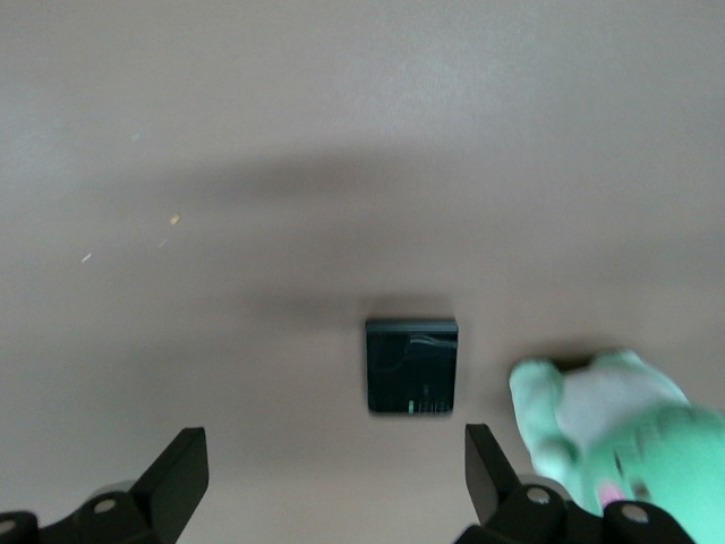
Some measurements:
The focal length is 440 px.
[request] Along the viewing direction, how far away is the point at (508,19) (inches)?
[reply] roughly 11.0 in
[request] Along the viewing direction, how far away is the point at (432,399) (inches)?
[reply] roughly 14.4 in
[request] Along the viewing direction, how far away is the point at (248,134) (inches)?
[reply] roughly 12.3 in
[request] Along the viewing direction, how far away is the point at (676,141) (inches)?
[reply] roughly 11.7 in
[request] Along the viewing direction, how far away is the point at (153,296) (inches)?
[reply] roughly 14.0 in
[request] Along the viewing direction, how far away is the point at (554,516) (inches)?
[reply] roughly 3.8 in
